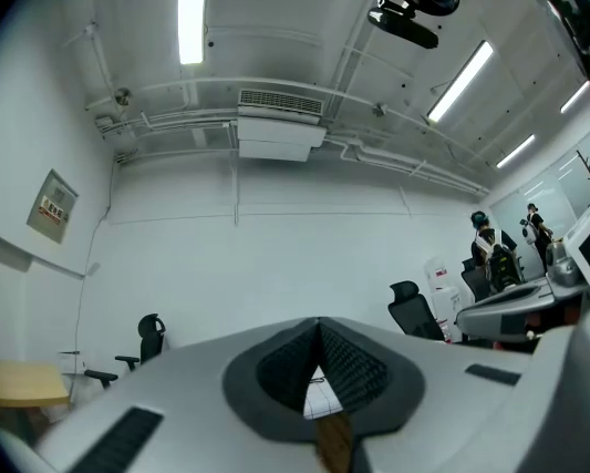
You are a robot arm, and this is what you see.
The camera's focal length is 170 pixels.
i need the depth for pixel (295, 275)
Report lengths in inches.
approx. 61.8 in
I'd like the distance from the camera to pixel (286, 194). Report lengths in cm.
approx. 192.1 cm
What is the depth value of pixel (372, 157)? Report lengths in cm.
approx. 189.1 cm
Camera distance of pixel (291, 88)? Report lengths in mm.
approx. 1537 mm
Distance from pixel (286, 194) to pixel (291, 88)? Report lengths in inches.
approx. 49.9 in
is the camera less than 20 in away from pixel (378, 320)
no
